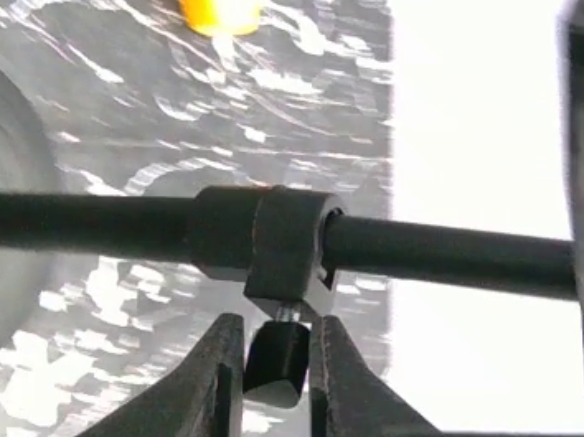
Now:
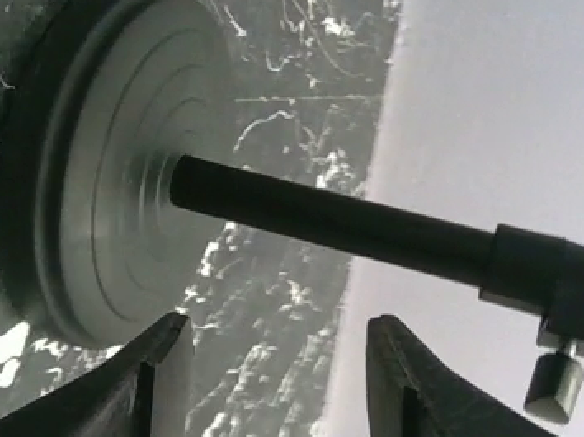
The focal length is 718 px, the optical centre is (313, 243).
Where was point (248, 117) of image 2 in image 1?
[143, 163]
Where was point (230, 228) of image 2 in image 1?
[141, 275]
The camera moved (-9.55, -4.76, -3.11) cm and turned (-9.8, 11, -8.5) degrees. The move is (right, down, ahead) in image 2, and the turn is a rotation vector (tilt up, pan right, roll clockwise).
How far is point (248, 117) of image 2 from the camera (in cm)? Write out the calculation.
Same point in image 1: (143, 163)
Lens distortion: small
Corrected for the turn = (143, 163) rotated by (9.8, -11, 8.5) degrees = (4, -13)
Parallax in x = 4 - 248 = -244 px
Pixels from centre = 4 - 313 = -309 px
Depth = (focal length × move right - pixels from centre × move ahead) / parallax = (718 × (-9.55) - (-309) × (-3.11)) / (-244) = (-6856.9 - 960.99) / (-244) = -7817.89 / (-244) = 32.0 cm
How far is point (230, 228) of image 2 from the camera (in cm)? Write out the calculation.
Same point in image 1: (141, 275)
Lens distortion: small
Corrected for the turn = (141, 275) rotated by (9.8, -11, 8.5) degrees = (-10, 111)
Parallax in x = -10 - 230 = -240 px
Pixels from centre = -10 - 313 = -323 px
Depth = (focal length × move right - pixels from centre × move ahead) / parallax = (718 × (-9.55) - (-323) × (-3.11)) / (-240) = (-6856.9 - 1004.53) / (-240) = -7861.43 / (-240) = 32.8 cm
